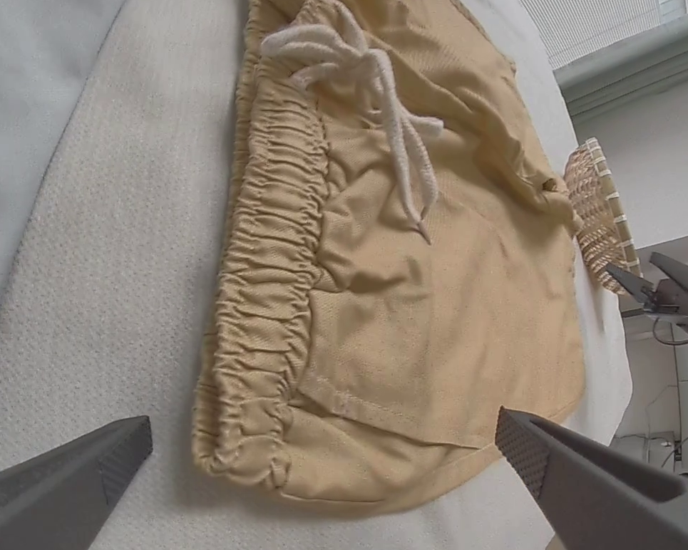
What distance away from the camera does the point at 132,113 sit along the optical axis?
0.099m

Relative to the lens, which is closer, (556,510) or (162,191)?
(556,510)

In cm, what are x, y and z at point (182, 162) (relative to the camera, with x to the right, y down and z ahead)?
(-5.2, -3.6, 10.9)

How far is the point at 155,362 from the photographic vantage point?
90 millimetres

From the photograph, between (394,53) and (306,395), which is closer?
(306,395)

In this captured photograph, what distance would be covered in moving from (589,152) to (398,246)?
0.526 m

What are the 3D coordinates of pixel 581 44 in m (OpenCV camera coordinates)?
(1.145, -1.046, 1.373)

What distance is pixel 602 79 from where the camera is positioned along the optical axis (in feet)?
4.758

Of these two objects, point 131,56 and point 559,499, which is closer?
point 559,499

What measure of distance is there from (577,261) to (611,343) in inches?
11.02

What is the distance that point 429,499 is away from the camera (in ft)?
0.535

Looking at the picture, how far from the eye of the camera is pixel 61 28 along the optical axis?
2.92 inches

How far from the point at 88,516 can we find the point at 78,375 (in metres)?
0.033

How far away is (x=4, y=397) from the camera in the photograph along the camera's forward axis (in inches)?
2.41

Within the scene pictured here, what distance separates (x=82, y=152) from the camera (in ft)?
0.281

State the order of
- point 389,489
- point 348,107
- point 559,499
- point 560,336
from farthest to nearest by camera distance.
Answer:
point 560,336
point 348,107
point 389,489
point 559,499

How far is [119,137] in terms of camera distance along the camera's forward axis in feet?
0.313

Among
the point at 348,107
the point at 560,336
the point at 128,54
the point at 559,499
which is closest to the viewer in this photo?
the point at 559,499

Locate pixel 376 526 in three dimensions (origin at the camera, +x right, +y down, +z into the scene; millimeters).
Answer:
(14, 102, 136)

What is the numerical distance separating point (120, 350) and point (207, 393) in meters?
0.026

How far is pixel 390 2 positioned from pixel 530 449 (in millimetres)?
216

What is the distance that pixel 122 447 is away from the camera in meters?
0.073
